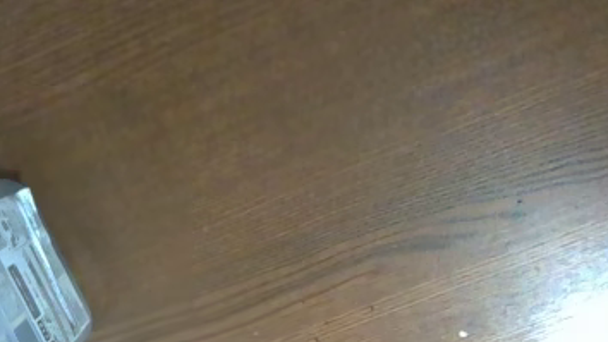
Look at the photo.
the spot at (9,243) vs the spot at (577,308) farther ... The spot at (577,308)
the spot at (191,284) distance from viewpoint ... 35.0cm
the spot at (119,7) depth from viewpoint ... 32.0cm
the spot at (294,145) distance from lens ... 33.4cm
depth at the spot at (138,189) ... 33.9cm
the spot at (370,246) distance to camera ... 34.5cm
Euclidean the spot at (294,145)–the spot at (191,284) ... 11.0cm
